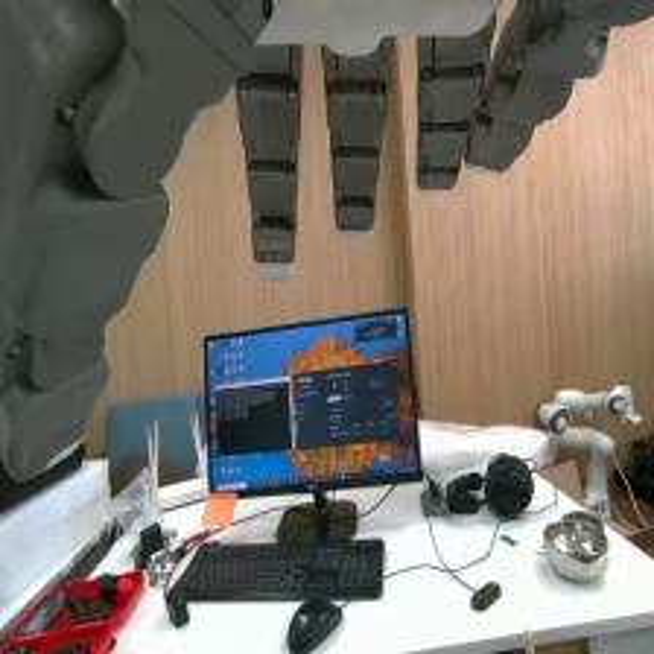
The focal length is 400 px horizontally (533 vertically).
Figure out whether the monitor at pixel (325,404) or the shiny metal bowl at pixel (576,547) is nearer the camera.
Answer:
Of the shiny metal bowl at pixel (576,547) and the monitor at pixel (325,404), nearest the camera position is the shiny metal bowl.
Report the longest visible dimension of the monitor at pixel (325,404). Give it in centimetres.
Answer:
End to end, the monitor at pixel (325,404) spans about 54.6 centimeters.
Tell me if the shiny metal bowl at pixel (576,547) would slide into a 6.5 centimeters opening without touching the sides. Return a boolean.
Answer:
False
